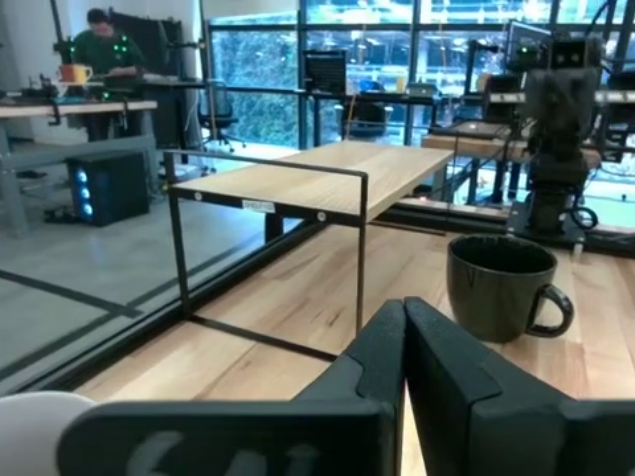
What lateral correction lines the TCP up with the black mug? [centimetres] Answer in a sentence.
The arm's lateral step to align the jaws with the black mug is 11.9 centimeters to the right.
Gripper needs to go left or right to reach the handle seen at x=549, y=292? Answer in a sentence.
Relative to the end effector, the handle seen at x=549, y=292 falls on the right.
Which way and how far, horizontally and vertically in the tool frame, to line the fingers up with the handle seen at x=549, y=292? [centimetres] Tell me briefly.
You'd move 17.1 centimeters to the right and 13.1 centimeters down.
